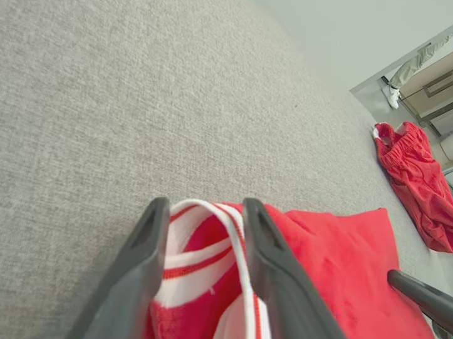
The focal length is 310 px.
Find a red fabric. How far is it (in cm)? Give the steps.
Location: (416, 177)
Opposite edges: (394, 130), (451, 252)
Span in pixels = sqrt((451 - 394)^2 + (252 - 130)^2) = 135 px
Actual span ≈ 17.7 cm
Depth = focal length * actual span / span in pixels = 310 * 17.7 / 135 = 40.6 cm
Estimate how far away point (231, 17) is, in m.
0.252
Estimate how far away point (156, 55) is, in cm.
16.2
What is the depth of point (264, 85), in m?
0.236
